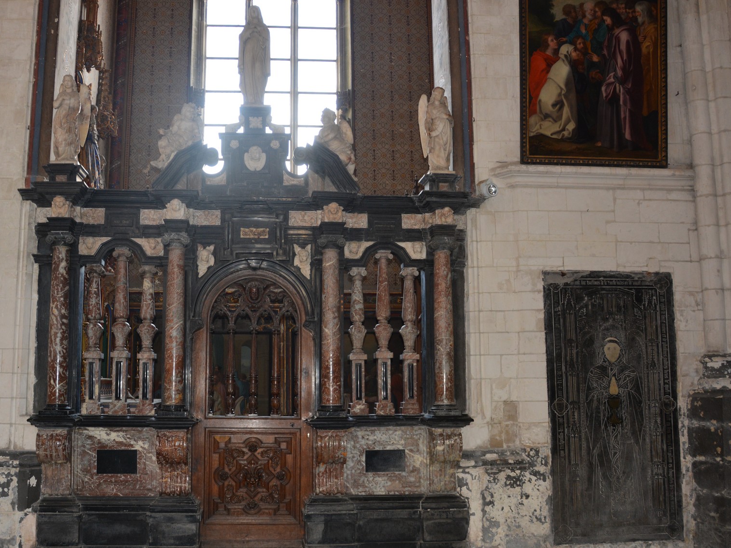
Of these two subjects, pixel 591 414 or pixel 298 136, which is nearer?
pixel 591 414

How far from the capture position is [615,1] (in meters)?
7.74

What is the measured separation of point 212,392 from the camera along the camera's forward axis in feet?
23.3

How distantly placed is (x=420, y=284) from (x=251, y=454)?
91.7 inches

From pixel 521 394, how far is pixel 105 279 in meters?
4.76

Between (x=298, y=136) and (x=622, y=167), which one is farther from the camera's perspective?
(x=298, y=136)

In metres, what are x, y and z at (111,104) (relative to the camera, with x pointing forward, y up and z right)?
(9.77, 2.28, -3.42)

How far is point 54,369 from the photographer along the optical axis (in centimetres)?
648

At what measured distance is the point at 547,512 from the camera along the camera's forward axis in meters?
6.97

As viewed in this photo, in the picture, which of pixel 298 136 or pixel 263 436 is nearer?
pixel 263 436

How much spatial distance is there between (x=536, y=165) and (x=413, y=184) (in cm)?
373

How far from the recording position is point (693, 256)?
751 centimetres

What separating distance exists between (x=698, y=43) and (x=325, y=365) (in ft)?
16.1

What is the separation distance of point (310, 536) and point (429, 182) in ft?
11.2

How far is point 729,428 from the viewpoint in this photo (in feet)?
22.2

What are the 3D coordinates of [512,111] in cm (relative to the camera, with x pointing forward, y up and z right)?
(754, 163, 147)

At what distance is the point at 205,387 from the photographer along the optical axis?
686 centimetres

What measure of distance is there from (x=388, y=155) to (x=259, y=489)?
19.1 ft

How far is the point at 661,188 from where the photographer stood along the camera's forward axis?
7.57 meters

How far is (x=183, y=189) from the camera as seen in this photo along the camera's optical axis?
679 cm

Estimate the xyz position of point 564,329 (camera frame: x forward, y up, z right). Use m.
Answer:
(7.20, -0.53, 1.90)
